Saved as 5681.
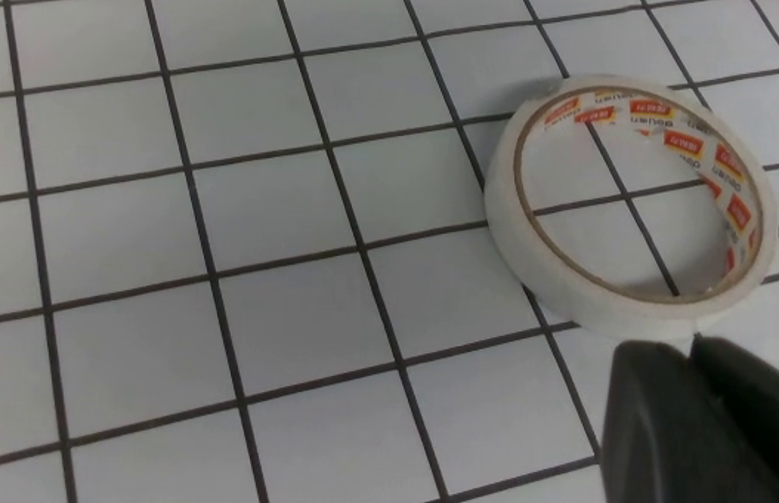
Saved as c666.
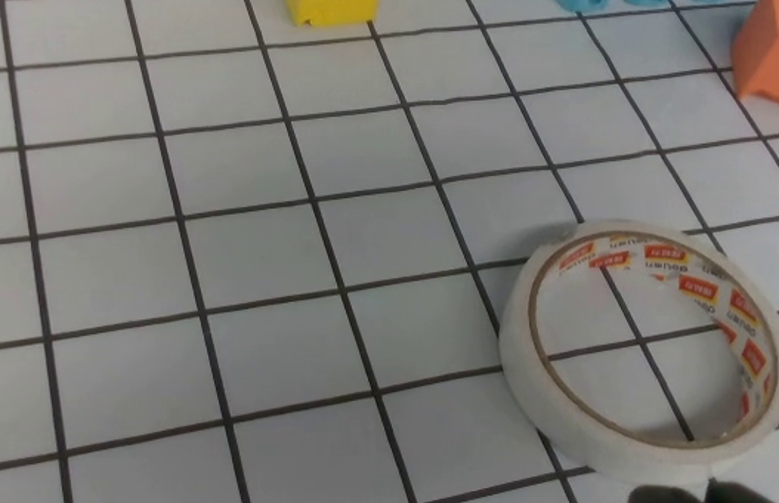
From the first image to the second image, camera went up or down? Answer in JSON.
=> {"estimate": "up"}
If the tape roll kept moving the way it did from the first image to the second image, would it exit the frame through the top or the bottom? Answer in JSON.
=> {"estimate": "the bottom"}
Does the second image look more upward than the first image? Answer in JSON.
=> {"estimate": "yes"}
